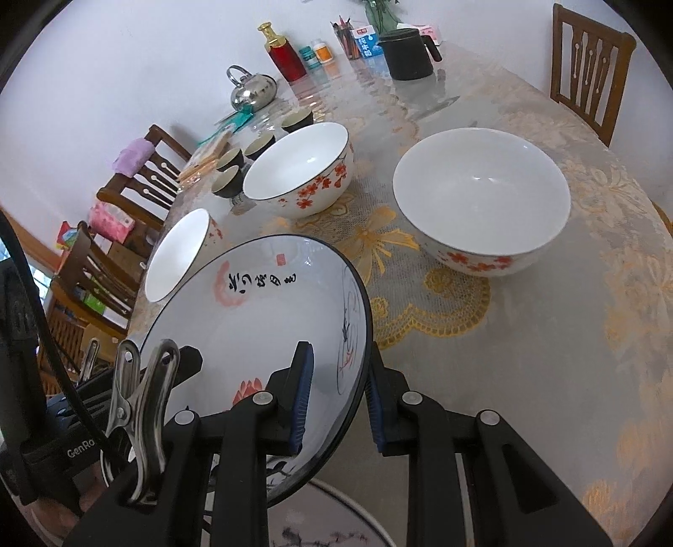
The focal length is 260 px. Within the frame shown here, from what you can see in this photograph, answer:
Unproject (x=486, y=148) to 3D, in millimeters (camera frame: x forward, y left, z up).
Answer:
(164, -121, 109)

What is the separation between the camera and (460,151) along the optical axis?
175 millimetres

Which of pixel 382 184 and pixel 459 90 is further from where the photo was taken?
pixel 459 90

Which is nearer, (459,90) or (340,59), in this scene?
(459,90)

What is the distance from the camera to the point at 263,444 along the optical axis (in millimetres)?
64

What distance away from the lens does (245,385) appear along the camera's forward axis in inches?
5.78

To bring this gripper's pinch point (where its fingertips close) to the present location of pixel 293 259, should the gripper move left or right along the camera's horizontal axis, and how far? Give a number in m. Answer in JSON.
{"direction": "left", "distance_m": 0.031}

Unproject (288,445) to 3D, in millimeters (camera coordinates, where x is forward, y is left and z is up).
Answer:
(65, 15, -48)

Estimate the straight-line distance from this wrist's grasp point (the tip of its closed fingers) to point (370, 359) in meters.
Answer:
0.032

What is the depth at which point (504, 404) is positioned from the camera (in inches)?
5.10

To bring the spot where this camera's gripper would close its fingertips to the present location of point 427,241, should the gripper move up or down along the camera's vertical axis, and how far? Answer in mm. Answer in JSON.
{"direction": "up", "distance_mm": 61}

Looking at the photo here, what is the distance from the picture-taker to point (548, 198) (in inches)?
5.03

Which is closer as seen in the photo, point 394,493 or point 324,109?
point 394,493

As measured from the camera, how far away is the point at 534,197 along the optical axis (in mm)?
145

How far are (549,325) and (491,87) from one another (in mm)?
406

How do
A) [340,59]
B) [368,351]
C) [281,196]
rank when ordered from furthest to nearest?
[340,59], [281,196], [368,351]

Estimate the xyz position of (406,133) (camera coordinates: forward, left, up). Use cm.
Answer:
(29.3, -9.0, 19.7)

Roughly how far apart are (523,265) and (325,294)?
121 mm

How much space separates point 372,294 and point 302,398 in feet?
0.430

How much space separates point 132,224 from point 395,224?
180.7 centimetres

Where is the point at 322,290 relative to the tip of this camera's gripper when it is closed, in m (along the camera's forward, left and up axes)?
(0.026, 0.010, 0.032)

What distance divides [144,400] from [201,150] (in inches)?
26.76

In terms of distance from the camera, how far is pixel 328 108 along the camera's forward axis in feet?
1.399

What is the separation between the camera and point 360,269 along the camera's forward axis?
223 mm

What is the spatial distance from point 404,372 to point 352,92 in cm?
52.4

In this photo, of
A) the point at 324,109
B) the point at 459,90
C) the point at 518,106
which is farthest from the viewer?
the point at 324,109

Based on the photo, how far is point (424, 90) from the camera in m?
0.341
